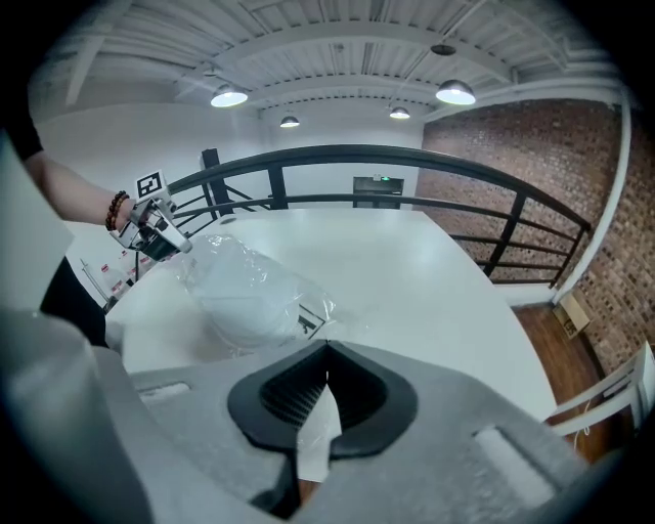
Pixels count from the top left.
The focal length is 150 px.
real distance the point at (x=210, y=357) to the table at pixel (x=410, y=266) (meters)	0.332
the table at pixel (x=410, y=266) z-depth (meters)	0.261
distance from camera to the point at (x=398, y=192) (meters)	5.534
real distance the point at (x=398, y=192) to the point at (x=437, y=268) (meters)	6.539
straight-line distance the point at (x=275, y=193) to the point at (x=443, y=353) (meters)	0.854
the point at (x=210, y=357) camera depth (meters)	0.141
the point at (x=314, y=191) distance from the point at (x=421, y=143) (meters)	4.285
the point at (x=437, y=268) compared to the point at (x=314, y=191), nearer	point at (x=437, y=268)
